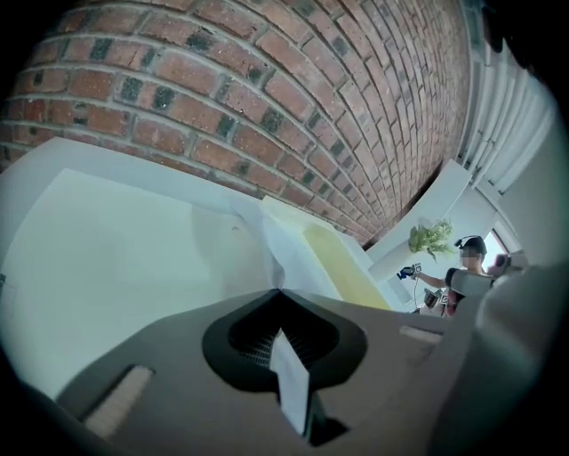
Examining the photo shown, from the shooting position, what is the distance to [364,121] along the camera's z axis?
11.28 inches

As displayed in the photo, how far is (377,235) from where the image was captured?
3.950ft

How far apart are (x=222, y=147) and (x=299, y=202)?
0.273m

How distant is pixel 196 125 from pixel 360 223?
0.883m

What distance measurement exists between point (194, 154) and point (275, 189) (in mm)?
208

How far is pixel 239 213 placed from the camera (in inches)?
9.52

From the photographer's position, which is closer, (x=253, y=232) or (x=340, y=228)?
(x=253, y=232)

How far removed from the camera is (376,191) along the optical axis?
22.98 inches

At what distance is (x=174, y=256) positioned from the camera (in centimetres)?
11.7

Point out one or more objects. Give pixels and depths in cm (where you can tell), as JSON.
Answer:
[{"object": "folder", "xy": [342, 265], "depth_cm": 27.1}, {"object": "sheet", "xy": [284, 250]}]

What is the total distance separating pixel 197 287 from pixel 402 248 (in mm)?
516

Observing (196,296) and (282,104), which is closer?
(196,296)

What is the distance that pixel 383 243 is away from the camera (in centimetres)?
106.9

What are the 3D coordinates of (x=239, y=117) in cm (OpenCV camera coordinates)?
(-7.9, -19.9, 19.9)

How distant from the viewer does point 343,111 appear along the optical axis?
9.91 inches

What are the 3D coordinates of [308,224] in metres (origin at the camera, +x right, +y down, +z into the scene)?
(0.059, -0.003, 0.305)

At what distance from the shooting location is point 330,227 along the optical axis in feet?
1.064

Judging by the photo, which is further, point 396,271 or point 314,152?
point 396,271
